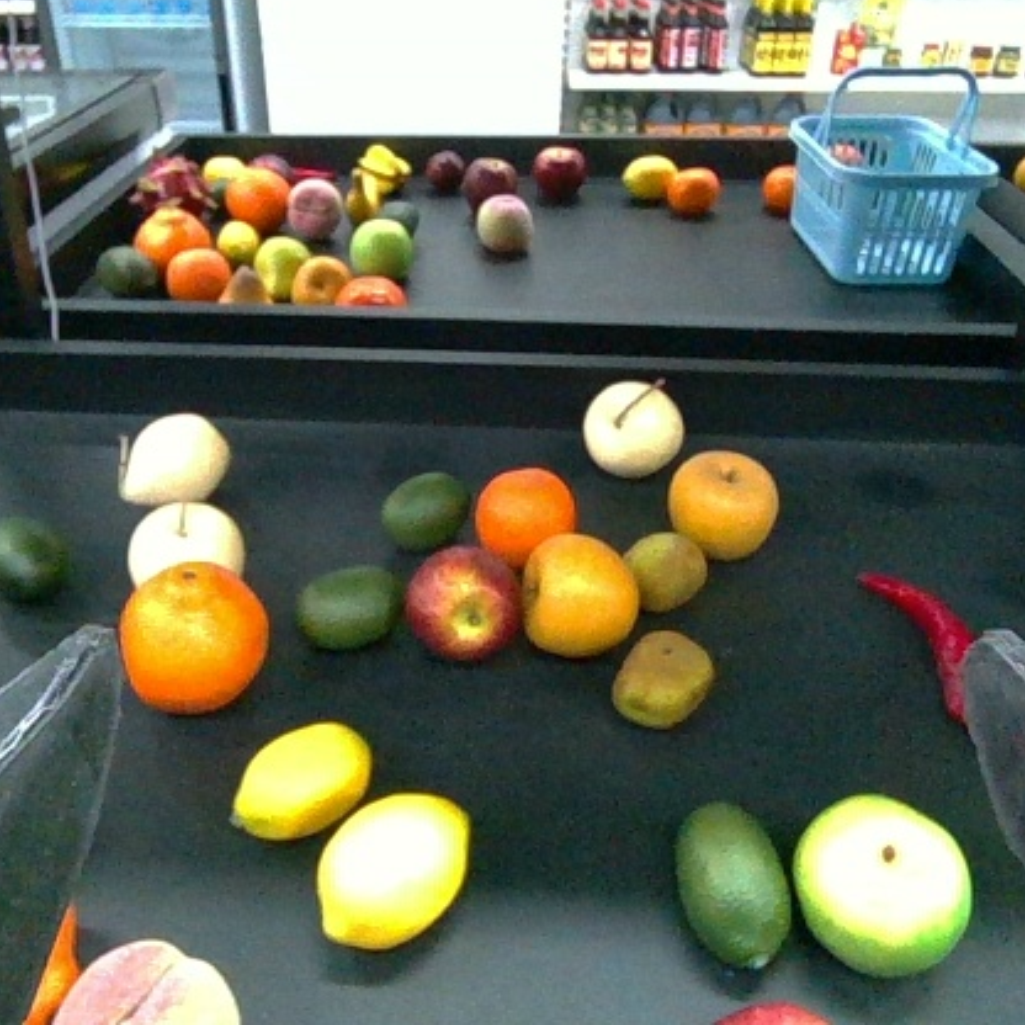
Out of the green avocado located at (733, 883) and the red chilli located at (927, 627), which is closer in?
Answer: the green avocado
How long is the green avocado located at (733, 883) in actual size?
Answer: roughly 8.6 cm
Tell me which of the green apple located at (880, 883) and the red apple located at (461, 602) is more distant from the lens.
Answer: the red apple
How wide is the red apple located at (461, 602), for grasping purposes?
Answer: roughly 8.1 cm
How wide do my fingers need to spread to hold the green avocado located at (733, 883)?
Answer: roughly 5.5 cm
